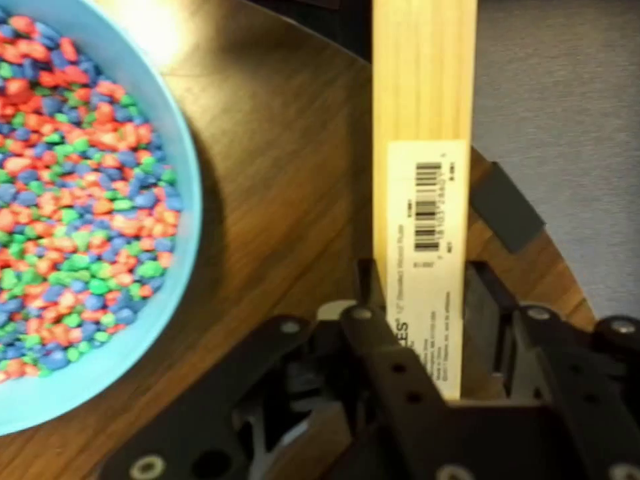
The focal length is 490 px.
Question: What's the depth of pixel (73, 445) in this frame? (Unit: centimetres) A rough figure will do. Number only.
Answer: 25

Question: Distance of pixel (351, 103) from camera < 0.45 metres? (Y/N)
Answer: Y

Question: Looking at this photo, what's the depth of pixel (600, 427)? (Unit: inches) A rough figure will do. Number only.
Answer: 3

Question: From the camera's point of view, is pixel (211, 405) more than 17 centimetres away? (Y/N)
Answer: N

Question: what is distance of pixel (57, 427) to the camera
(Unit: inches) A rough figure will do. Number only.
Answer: 10

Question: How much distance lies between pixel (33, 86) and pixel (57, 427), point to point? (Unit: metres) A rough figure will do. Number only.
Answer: 0.17

